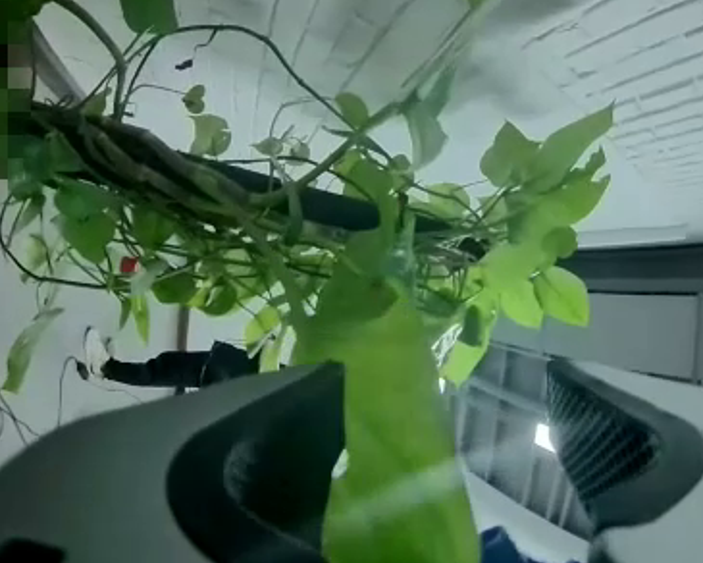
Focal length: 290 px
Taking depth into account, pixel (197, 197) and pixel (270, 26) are 388 mm apart.
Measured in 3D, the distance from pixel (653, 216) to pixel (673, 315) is 866 mm.
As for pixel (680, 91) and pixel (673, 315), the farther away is pixel (673, 315).
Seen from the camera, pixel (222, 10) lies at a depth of 437 mm.
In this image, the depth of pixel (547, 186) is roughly 350 mm.
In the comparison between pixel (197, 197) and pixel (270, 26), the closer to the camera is pixel (197, 197).
